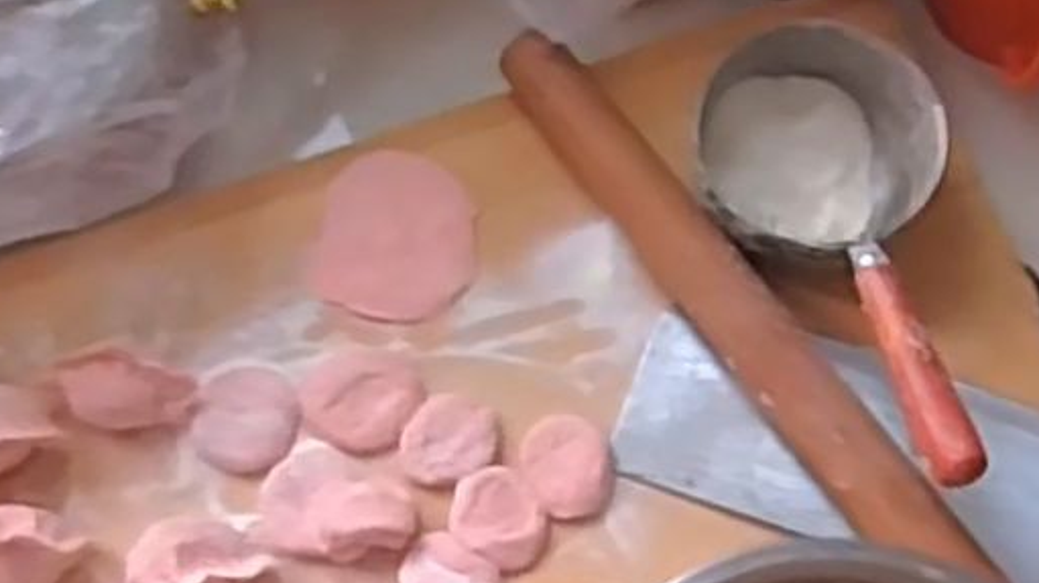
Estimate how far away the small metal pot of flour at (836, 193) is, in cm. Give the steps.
Edge pixels: (880, 39), (933, 482)
True size ~ 17.2 cm
Size in pixels = sqrt((933 - 880)**2 + (482 - 39)**2) = 446 px
Focal length ~ 1500 px
Distance from the camera = focal length * true size / size in pixels = 1500 * 17.2 / 446 = 57.8 cm
